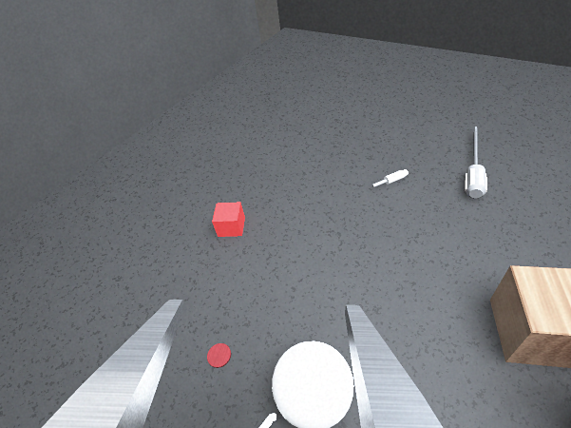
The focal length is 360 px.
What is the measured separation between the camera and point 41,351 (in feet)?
1.072

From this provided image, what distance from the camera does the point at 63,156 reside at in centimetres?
56.6

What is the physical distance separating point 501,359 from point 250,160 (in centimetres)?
34.5

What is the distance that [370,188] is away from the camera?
0.418 metres

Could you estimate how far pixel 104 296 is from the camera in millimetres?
359

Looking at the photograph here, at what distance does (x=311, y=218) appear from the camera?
39.8cm

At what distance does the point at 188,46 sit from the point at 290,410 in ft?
2.184

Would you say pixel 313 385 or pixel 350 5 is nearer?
pixel 313 385

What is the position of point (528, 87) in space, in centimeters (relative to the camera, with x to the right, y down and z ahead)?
(35.1, -18.3, 52.2)

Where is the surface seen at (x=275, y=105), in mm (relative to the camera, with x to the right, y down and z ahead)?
(-15, -169, 566)

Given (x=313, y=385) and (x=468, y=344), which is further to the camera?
(x=468, y=344)

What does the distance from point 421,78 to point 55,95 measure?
1.800 ft

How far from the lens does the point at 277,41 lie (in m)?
0.731

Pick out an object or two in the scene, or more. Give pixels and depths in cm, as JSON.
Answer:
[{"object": "coin", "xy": [218, 355], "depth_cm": 30.3}, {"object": "screwdriver", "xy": [476, 175], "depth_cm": 38.6}, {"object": "block", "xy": [228, 219], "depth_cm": 37.4}, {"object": "ball", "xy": [313, 386], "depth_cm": 22.8}, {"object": "cube", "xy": [545, 316], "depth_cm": 24.3}, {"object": "plug", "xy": [392, 178], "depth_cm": 41.4}]

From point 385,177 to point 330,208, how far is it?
76 mm

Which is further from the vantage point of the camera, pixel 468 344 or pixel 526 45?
pixel 526 45

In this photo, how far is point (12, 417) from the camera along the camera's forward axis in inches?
11.44

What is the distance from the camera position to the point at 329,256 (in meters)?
0.361
